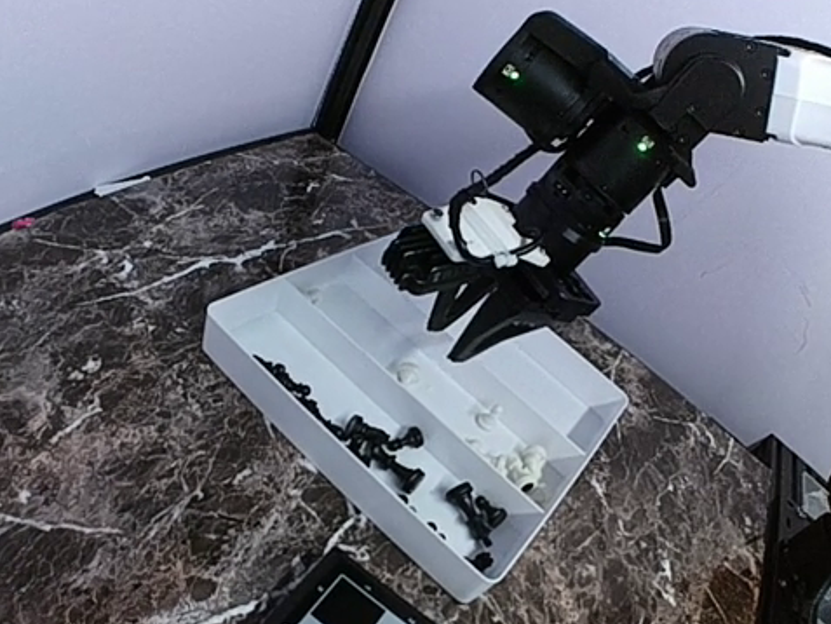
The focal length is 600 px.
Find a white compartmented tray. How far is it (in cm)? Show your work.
Location: (333, 318)
Edge pixels: (297, 270), (554, 510)
Size in pixels = √((554 - 297)² + (510 - 270)²) = 352 px
Physical size ≈ 26.8 cm
Depth = focal length · physical size / size in pixels = 600 · 26.8 / 352 = 45.7 cm
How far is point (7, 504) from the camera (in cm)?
28.0
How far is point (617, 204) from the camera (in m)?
0.334
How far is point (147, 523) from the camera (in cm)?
31.2
